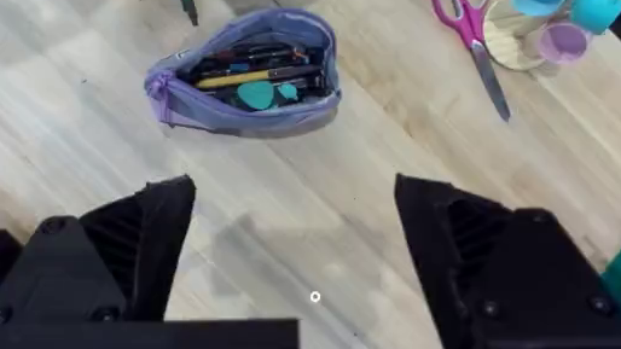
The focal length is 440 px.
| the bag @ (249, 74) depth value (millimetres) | 496 |
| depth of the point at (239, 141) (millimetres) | 527 |
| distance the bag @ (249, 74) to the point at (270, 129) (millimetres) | 73 |
